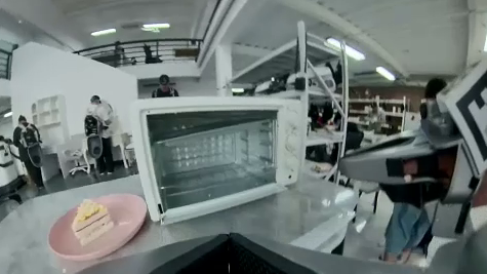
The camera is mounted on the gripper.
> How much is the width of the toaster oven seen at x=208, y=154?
25.9 cm
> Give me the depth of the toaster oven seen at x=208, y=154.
58.4 cm
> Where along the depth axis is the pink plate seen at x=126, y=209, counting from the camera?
35.1 cm
